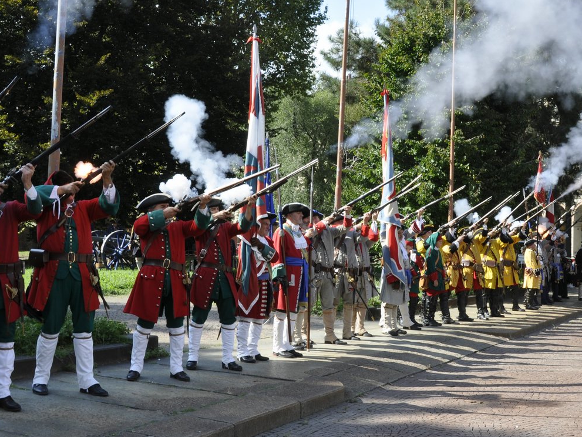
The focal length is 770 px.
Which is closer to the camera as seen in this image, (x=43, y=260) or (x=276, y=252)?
(x=43, y=260)

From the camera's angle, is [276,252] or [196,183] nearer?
[276,252]

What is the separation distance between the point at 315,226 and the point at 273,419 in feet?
15.4

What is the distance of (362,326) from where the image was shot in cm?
1313

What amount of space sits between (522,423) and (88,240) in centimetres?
446

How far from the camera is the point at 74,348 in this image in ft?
24.9

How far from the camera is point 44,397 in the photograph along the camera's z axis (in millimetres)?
7215

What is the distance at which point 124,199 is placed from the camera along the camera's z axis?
22.8 meters

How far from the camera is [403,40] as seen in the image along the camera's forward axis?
2404 centimetres

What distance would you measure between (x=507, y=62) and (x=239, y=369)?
1790cm

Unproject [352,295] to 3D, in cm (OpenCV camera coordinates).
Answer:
(99, 123, 1225)

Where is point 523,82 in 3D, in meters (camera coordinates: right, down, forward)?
(7.67, -4.50, 24.65)

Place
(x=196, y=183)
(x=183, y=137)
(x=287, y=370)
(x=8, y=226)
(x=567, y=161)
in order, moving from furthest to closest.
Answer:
(x=567, y=161)
(x=196, y=183)
(x=183, y=137)
(x=287, y=370)
(x=8, y=226)

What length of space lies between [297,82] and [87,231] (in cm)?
2791

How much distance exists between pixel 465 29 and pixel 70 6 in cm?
1165

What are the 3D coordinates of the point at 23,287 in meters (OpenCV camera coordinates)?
(-2.35, 0.61, 7.04)

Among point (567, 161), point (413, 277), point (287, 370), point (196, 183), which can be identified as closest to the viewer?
point (287, 370)

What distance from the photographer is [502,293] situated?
17.8 metres

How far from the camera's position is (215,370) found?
9031 mm

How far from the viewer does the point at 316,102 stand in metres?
47.2

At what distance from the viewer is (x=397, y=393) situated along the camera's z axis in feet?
28.8

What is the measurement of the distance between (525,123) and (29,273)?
52.5 ft

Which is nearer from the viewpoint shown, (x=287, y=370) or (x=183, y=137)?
(x=287, y=370)
